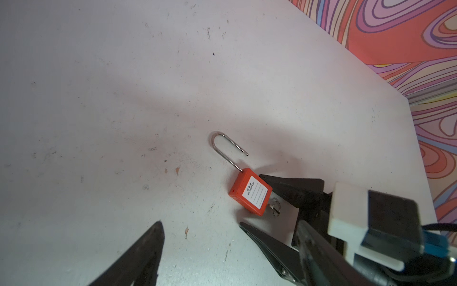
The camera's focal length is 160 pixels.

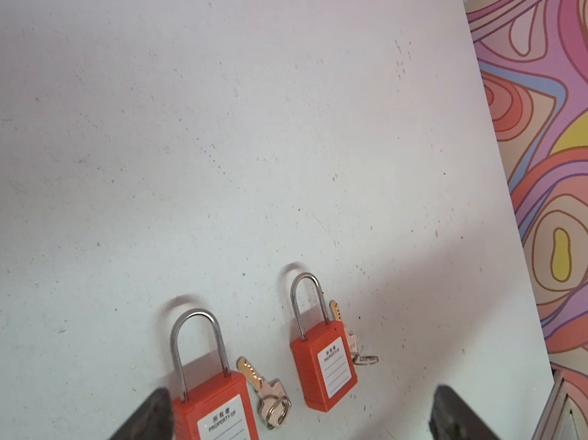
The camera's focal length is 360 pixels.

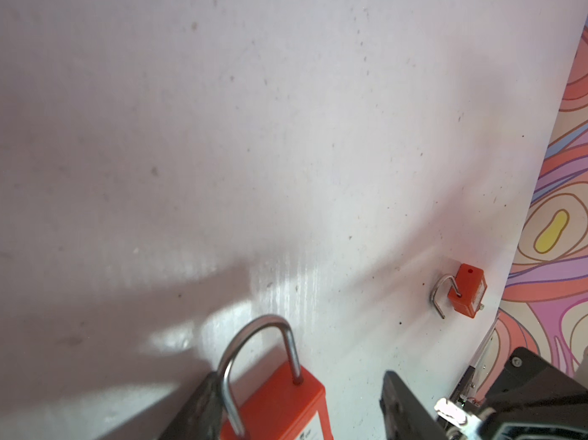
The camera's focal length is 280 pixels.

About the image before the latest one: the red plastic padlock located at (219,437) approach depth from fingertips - 56 mm
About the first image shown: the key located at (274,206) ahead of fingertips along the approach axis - 107 mm
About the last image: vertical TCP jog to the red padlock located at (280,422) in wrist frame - 17 mm down
